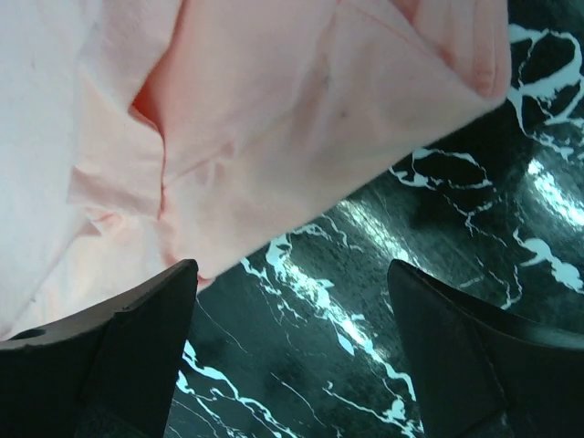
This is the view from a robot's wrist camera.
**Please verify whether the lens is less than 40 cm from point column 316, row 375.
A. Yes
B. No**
A

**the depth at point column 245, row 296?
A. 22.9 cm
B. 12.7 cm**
A

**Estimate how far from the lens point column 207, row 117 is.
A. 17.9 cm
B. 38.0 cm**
A

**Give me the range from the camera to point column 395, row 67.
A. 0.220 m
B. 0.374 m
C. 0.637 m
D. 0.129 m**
D

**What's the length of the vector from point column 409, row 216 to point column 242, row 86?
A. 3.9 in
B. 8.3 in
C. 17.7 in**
A

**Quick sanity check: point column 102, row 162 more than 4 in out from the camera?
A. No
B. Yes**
B

